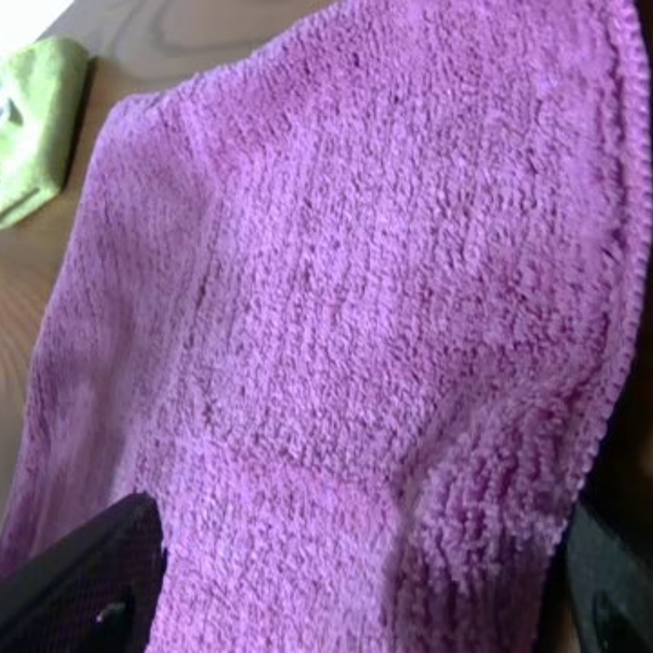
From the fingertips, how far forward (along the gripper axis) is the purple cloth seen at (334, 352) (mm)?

61

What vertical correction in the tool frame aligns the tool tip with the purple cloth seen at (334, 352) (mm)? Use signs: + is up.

2

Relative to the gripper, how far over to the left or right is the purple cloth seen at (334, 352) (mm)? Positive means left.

6

